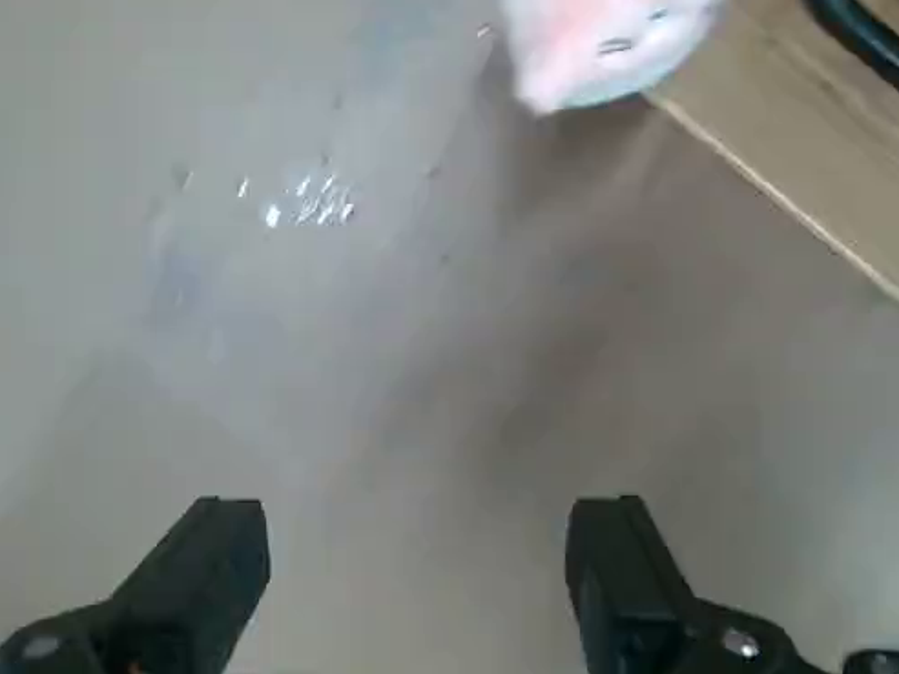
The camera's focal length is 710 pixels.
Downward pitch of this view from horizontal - 80 degrees
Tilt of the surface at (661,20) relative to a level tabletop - 52 degrees
